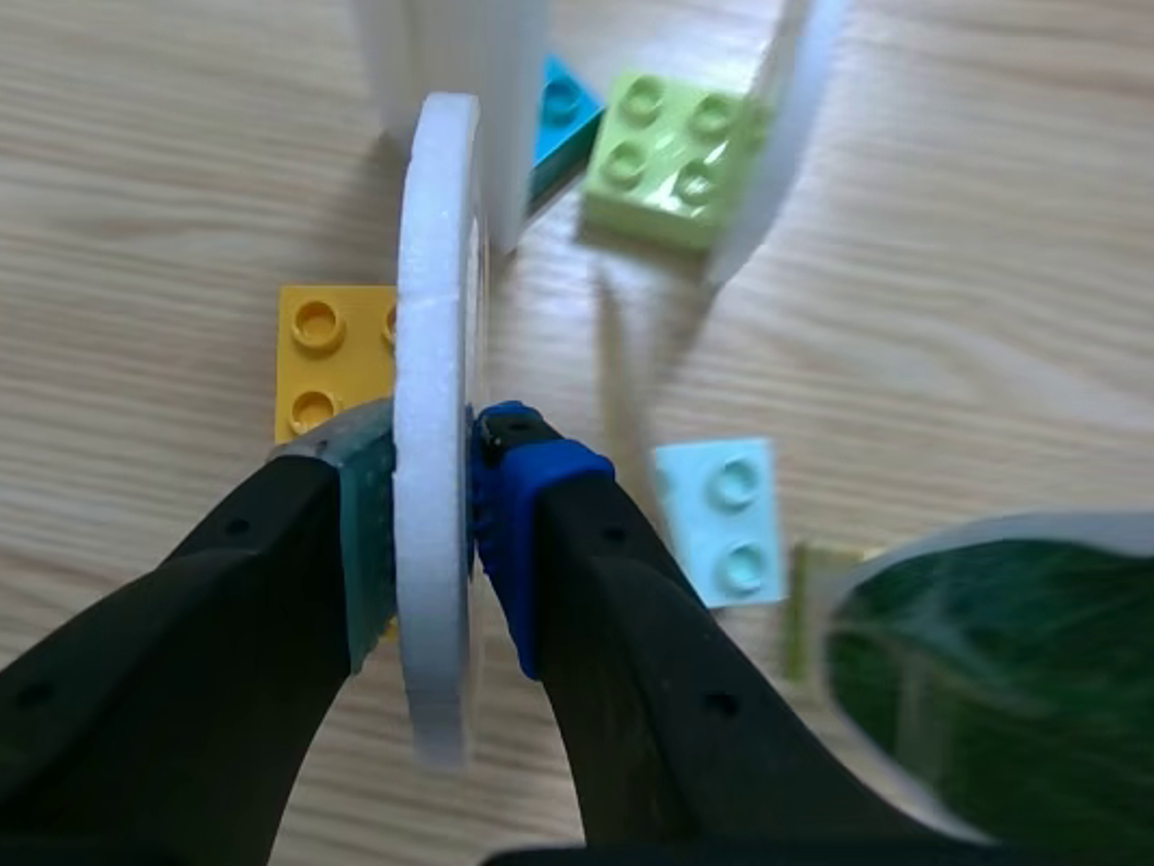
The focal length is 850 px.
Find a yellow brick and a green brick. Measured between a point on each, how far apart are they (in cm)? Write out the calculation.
Yellow brick: pixel (336, 330), depth ≈ 19.1 cm
Green brick: pixel (678, 146), depth ≈ 19.5 cm
Gap in the image plane ≈ 8.9 cm
Depth gap = 19.5 - 19.1 = 0.4 cm
Distance = √(gap in the image plane² + depth gap²) = √(8.9² + 0.4²) = 8.9 cm
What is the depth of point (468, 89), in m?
0.14
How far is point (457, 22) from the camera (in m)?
0.13
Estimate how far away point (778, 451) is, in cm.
21.0
